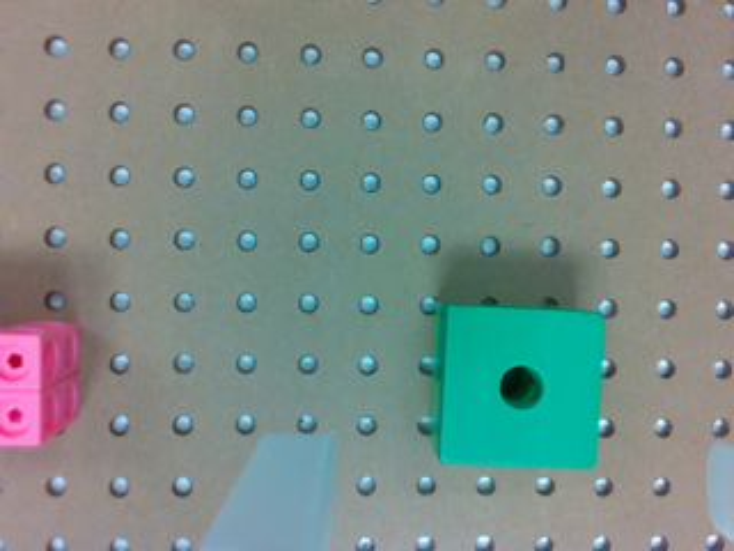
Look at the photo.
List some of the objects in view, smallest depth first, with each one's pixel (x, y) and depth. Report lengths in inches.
pink plastic block: [35, 354], 9.8 in
pink plastic block: [28, 416], 9.8 in

